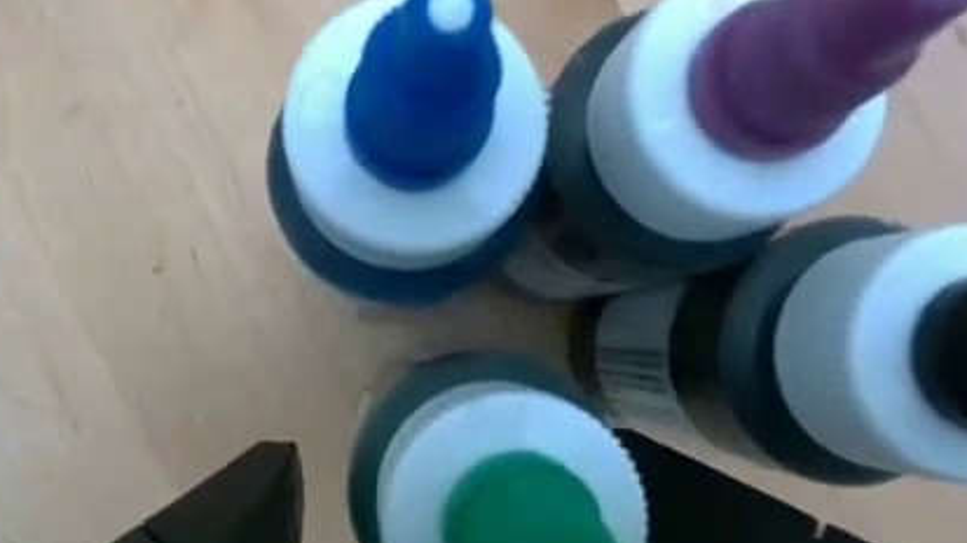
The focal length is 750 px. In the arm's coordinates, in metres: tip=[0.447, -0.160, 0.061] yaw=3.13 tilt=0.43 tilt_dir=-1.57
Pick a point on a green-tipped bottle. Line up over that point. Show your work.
Green-tipped bottle: pixel (506, 518)
Where the gripper would land: (457, 456)
Error right in the image ≈ 0.001 m
Error up in the image ≈ -0.001 m
Image right, in the arm's axes = (cos(yaw), sin(yaw)) = (cos(3.13), sin(3.13)) = (-1.000, 0.012)
Image up, in the arm's axes = (-sin(yaw), cos(yaw)) = (-0.012, -1.000)
Move = error right × image right + error up × image up = 0.001 × (-1.000, 0.012) + (-0.001) × (-0.012, -1.000) = (-0.001, 0.001) m
New position = tip + move = (0.447, -0.160) + (-0.001, 0.001) = (0.446, -0.159) m
Distance to move = √((-0.001)² + 0.001²) = 0.001 m
Lined up before moving (within 0.02 m)? 0.001 < 0.02, so yes
